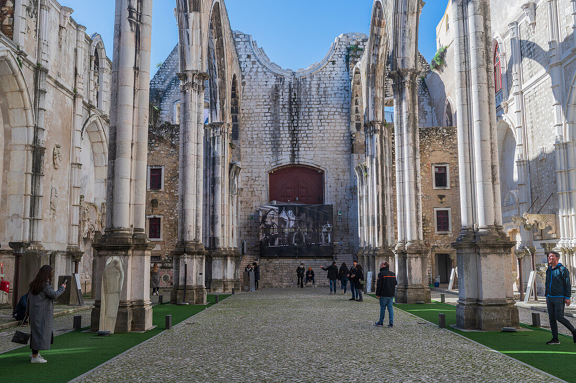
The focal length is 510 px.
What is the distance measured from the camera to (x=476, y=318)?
9.43 m

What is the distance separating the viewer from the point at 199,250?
16.1 meters

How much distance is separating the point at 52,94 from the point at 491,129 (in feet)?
51.2

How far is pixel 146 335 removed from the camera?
9141mm

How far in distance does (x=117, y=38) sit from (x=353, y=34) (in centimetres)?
2414

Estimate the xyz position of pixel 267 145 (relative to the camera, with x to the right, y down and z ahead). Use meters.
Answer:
(-1.26, -2.90, 31.84)

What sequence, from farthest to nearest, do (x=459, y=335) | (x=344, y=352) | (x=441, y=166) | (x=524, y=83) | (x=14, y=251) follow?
(x=441, y=166)
(x=524, y=83)
(x=14, y=251)
(x=459, y=335)
(x=344, y=352)

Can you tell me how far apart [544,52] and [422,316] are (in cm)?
1235

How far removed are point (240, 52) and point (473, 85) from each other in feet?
79.3

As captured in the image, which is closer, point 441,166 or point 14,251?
point 14,251

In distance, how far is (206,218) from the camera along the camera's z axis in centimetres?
2277

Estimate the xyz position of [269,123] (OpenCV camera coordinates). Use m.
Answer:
(-1.14, -4.27, 32.00)

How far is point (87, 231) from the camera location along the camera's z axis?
22.3 meters

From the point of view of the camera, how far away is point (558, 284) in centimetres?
762

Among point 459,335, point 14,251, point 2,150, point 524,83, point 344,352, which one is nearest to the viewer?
point 344,352

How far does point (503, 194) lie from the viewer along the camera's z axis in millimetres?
22906

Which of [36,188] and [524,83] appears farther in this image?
[524,83]

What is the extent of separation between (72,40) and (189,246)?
10806mm

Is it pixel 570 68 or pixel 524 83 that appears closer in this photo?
pixel 570 68

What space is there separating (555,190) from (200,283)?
1276cm

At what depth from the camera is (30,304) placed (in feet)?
21.8

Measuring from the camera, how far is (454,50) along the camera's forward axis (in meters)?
10.9

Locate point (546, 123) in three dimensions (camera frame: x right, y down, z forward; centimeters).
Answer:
(954, -252, 1875)
